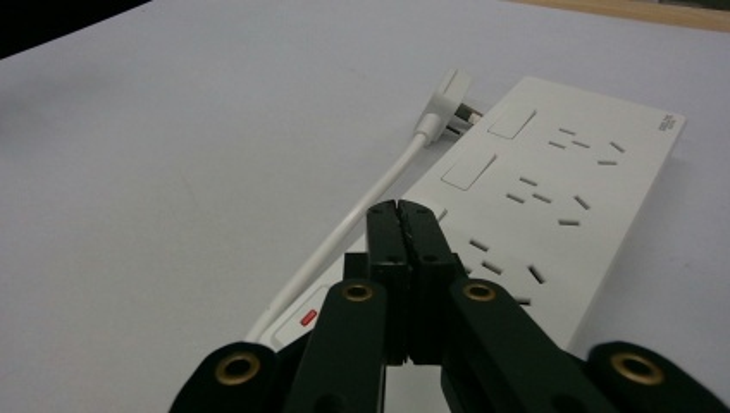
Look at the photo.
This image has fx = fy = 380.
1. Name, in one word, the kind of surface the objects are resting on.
Table
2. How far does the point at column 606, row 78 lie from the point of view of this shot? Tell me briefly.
The z-distance from the camera to the point at column 606, row 78 is 0.257 m.
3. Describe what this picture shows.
A black robotic gripper is positioned over a white power strip with its cord and plug lying beside it on a pale surface.
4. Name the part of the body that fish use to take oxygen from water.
Fish use their gills to take oxygen from water.
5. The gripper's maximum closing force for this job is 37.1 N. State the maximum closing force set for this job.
37.1 N
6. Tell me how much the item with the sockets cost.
Can't tell from the photo.
